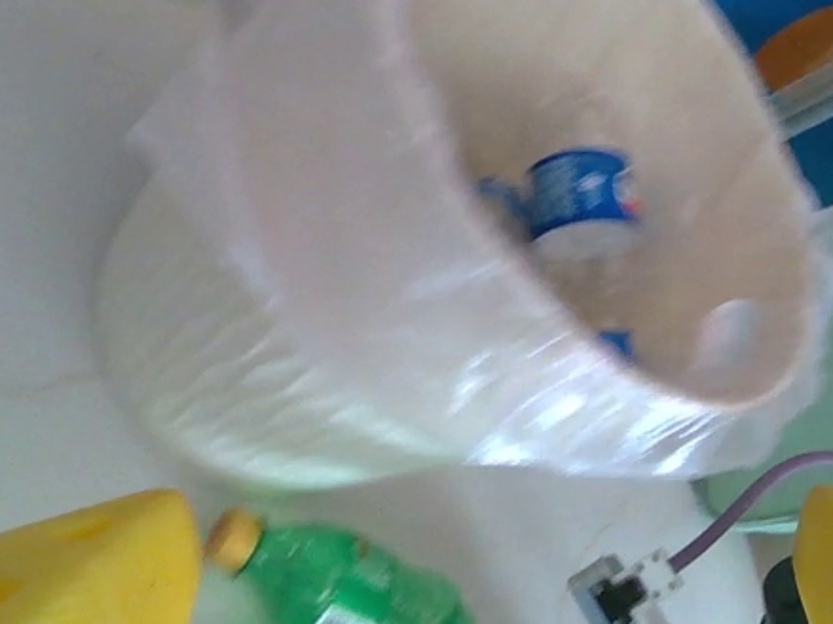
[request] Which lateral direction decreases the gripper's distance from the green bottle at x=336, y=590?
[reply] left
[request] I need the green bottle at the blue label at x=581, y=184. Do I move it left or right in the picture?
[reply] right
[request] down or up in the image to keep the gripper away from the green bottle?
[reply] up
